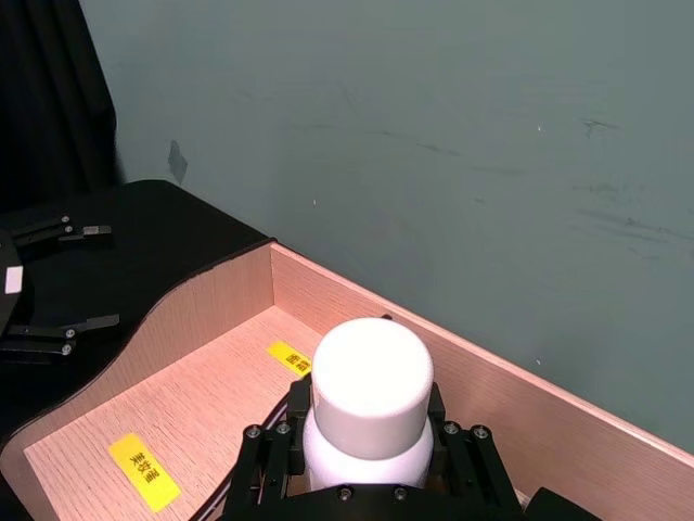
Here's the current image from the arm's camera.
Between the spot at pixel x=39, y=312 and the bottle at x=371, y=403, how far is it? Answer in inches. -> 18.6 in
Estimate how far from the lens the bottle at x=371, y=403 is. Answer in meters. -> 0.110 m
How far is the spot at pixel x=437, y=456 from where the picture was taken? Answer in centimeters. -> 13.3 cm
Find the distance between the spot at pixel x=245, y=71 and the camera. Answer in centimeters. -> 50.9 cm
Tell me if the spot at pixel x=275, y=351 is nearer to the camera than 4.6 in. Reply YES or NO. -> NO
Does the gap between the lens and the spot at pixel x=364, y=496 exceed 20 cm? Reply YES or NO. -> NO
